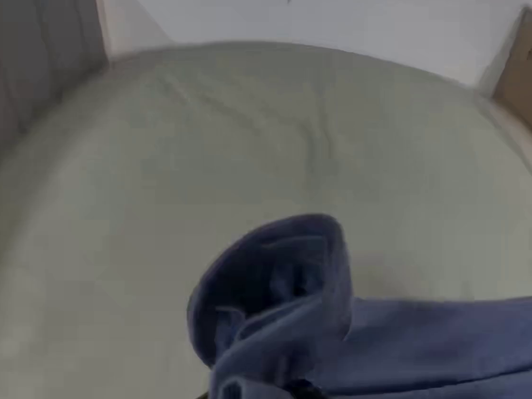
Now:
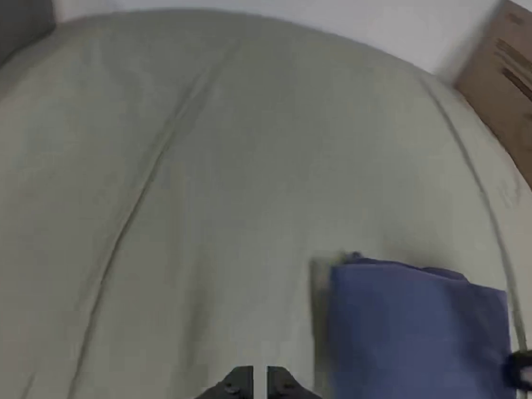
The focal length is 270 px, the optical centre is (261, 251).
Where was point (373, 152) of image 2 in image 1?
[472, 188]
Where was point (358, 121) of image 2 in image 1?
[451, 158]
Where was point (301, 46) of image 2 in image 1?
[369, 82]
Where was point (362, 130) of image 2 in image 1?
[457, 166]
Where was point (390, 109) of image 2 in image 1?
[466, 139]
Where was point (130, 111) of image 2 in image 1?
[260, 162]
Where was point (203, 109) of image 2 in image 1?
[330, 159]
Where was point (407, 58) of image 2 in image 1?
[451, 76]
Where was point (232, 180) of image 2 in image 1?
[389, 232]
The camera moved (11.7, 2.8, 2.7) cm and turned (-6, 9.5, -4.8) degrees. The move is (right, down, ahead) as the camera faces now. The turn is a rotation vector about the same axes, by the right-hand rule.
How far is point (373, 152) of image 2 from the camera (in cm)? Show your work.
Match in image 1: (472, 188)
Lens distortion: too large to triangulate
Estimated depth ≈ 32.8 cm
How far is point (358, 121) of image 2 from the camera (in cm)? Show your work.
Match in image 1: (451, 158)
Lens distortion: too large to triangulate
Estimated depth ≈ 36.2 cm
